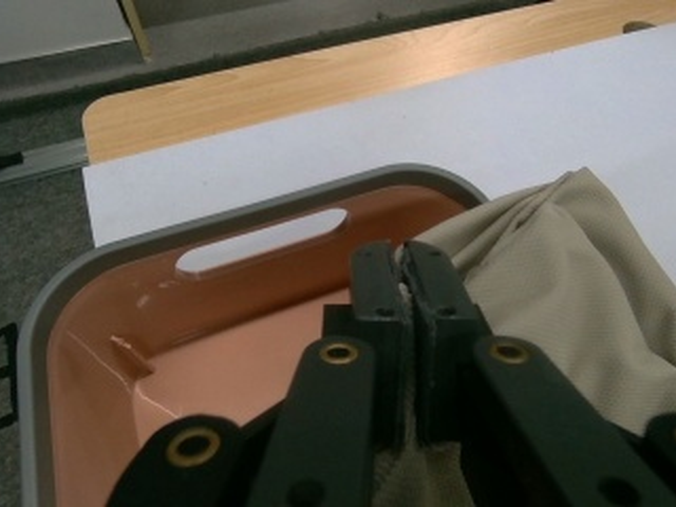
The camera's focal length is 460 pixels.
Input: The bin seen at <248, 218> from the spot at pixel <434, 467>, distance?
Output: Close to 14.0 cm.
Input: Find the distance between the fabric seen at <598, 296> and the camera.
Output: Looks like 13.3 cm.
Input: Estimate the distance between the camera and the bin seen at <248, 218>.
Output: Its depth is about 19.8 cm.
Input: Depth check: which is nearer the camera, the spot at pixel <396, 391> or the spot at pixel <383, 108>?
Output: I'd say the spot at pixel <396, 391>.
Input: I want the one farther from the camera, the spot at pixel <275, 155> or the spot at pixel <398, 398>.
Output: The more distant is the spot at pixel <275, 155>.
